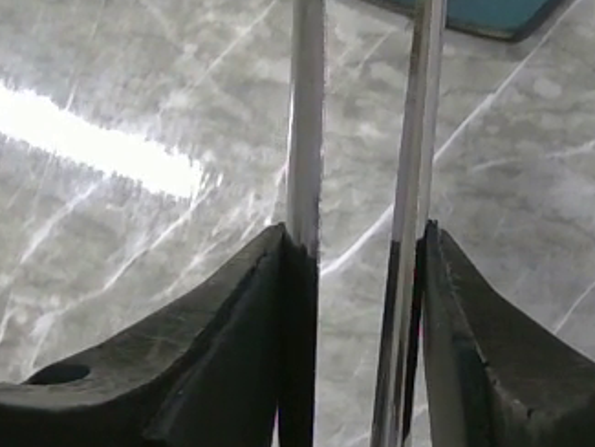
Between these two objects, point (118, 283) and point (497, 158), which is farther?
point (118, 283)

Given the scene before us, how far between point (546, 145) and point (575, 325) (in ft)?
0.23

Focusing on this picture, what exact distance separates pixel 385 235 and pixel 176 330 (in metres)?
0.17

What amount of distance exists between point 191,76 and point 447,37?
0.290 ft

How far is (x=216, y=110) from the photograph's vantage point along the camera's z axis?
250mm

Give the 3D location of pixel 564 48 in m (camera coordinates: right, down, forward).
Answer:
(0.092, -0.060, 0.236)

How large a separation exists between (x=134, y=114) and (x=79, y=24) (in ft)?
0.11

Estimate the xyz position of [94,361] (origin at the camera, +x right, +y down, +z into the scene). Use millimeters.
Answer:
(-23, 15, 86)

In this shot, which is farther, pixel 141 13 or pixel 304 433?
pixel 141 13

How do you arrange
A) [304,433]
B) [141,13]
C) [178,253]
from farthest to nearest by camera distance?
[178,253] > [141,13] > [304,433]

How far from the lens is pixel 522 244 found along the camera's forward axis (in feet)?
0.83

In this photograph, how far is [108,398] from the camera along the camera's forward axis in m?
0.07

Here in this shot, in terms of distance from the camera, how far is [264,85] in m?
0.25

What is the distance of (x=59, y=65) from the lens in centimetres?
25.0

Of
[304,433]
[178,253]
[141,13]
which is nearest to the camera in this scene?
[304,433]

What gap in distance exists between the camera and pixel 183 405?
70 millimetres

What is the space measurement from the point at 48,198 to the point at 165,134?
0.05 metres

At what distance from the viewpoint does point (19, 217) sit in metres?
0.27

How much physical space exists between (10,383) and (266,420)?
19.8cm

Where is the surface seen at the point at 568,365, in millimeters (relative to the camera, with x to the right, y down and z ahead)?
(30, 16, 79)

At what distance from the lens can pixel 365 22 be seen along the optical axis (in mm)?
239

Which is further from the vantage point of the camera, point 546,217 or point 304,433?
point 546,217

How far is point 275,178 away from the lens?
0.836ft
